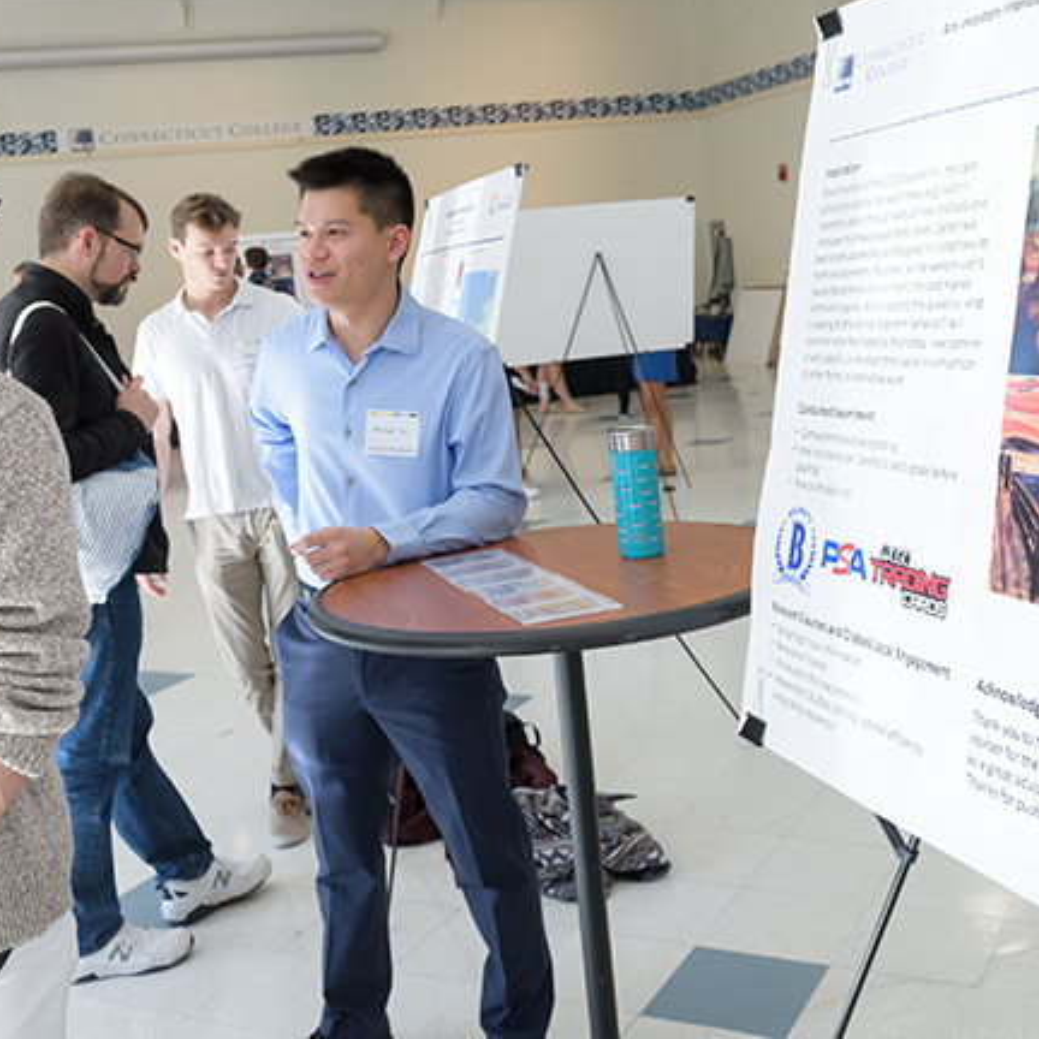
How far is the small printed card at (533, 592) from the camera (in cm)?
180.6
